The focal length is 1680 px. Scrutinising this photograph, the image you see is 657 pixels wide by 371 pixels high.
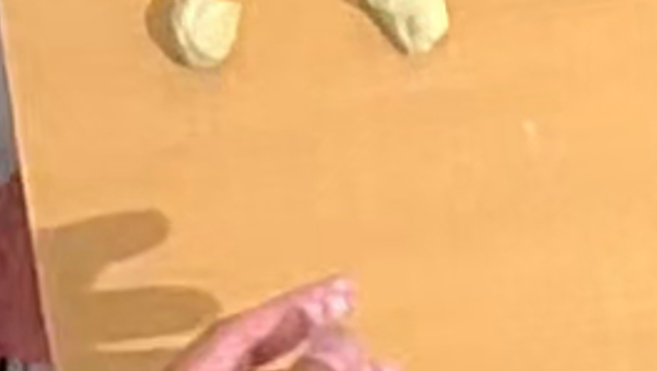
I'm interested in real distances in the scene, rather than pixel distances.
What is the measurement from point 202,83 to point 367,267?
0.099 meters

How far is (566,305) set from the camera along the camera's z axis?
0.653 m

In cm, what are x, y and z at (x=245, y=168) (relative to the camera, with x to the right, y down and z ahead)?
(-3.3, -0.7, 67.1)

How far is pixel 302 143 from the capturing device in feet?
2.197

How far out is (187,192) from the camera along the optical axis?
67.1cm

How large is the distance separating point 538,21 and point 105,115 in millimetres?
176

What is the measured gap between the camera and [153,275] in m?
0.664

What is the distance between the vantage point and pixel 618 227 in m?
0.652

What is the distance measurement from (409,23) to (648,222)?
122 mm

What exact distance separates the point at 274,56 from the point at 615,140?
0.141 m

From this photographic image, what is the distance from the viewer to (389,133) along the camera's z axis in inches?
26.21

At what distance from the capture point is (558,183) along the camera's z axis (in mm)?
656

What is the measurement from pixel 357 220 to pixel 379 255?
0.054 ft

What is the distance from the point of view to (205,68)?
666 mm

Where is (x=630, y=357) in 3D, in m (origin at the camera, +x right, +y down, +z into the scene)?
(0.118, 0.067, 0.648)

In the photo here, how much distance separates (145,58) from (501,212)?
15.6 centimetres

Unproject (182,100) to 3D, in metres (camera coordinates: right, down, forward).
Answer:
(-0.058, -0.034, 0.677)

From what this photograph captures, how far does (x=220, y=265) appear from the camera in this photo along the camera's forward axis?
0.664 meters
